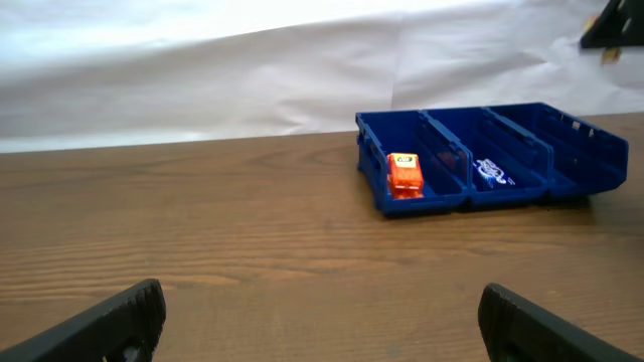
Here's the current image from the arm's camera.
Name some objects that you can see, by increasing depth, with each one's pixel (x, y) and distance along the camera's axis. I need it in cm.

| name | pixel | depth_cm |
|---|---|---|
| orange snack package | [405, 177] | 40.3 |
| blue plastic bin | [589, 159] | 42.6 |
| blue and white package | [491, 174] | 42.9 |
| blue plastic bin | [380, 134] | 50.0 |

